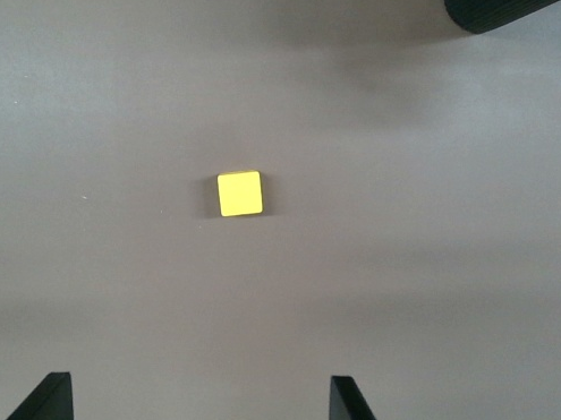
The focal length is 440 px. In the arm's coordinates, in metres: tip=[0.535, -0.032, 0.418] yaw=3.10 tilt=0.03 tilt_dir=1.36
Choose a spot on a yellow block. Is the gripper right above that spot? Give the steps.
Yellow block: pixel (239, 188)
Going straight down, the gripper lands at: (224, 224)
Offset right in the picture ≈ 0.020 m
Offset up in the picture ≈ 0.051 m
Picture right, in the arm's axes = (cos(yaw), sin(yaw)) = (cos(3.10), sin(3.10)) = (-0.999, 0.042)
Picture up, in the arm's axes = (-sin(yaw), cos(yaw)) = (-0.042, -0.999)
Move = offset right * picture right + offset up * picture up = 0.020 * (-0.999, 0.042) + 0.051 * (-0.042, -0.999) = (-0.022, -0.050) m
Target = tip + move = (0.535, -0.032) + (-0.022, -0.050) = (0.513, -0.082) m
Length of the move = sqrt((-0.022)^2 + (-0.050)^2) = 0.055 m
Lined up (within 0.02 m)? 0.055 >= 0.02, so no
